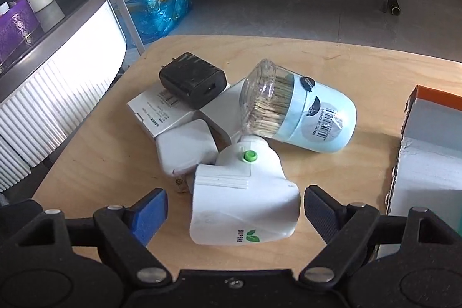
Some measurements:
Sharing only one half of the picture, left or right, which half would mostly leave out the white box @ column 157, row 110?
Right.
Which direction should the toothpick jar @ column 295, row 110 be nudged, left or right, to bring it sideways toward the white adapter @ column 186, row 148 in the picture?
Left.
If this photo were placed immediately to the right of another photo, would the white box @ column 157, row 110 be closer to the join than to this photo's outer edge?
Yes.
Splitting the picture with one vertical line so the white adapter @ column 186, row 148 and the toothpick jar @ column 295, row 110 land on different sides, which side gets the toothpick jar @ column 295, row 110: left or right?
Right.
